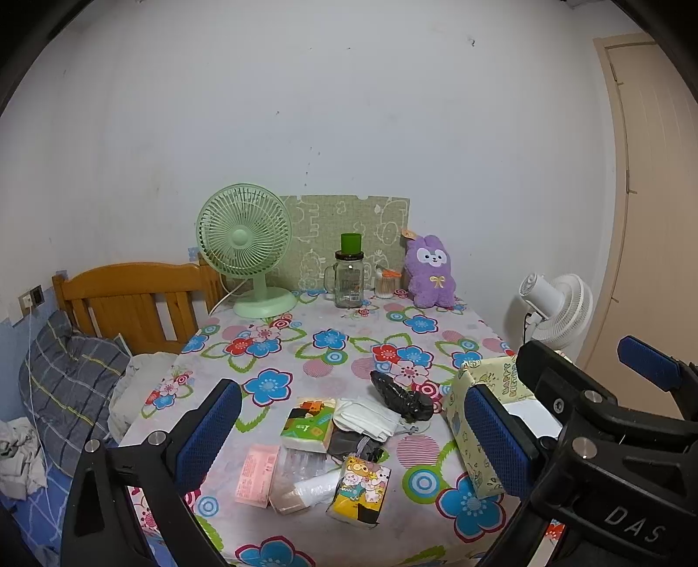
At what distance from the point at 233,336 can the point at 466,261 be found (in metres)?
0.730

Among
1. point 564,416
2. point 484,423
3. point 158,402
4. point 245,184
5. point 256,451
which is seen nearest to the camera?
point 564,416

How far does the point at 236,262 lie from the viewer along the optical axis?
1.785 feet

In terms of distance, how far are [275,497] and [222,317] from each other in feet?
1.670

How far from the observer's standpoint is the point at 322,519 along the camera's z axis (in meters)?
0.215

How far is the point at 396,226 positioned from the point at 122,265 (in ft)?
3.089

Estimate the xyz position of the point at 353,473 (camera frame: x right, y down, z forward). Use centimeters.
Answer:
(0.2, 17.2, 23.7)

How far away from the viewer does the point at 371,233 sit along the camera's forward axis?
0.769 m

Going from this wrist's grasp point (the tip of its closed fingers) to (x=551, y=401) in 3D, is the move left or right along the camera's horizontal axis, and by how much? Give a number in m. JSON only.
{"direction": "right", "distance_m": 0.073}

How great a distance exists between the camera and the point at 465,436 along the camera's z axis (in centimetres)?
27.4

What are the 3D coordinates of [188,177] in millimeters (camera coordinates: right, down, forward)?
(-492, -384, 633)

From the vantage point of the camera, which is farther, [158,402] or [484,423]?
[158,402]

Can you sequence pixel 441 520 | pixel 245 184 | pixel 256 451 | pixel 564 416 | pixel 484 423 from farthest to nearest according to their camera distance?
pixel 245 184 → pixel 256 451 → pixel 441 520 → pixel 484 423 → pixel 564 416

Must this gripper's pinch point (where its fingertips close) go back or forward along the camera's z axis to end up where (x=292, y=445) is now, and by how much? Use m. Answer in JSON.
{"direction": "forward", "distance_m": 0.146}

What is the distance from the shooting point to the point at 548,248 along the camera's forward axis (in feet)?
2.725

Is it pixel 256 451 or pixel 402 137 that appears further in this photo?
pixel 402 137

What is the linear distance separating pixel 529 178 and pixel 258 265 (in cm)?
92.5

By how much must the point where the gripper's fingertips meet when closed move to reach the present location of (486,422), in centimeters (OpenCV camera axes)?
(5.3, 1.2, -4.1)

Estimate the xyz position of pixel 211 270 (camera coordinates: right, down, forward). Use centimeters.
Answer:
(-41.4, -10.2, 71.4)

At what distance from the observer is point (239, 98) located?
0.557 metres

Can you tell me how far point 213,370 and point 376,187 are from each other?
0.626 meters

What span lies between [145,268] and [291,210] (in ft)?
1.740

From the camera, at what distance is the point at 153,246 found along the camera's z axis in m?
0.695

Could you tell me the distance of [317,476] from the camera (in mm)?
267

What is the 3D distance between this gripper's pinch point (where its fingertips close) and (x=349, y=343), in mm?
415

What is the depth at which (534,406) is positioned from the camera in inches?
13.19

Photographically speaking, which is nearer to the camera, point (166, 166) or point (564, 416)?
point (564, 416)
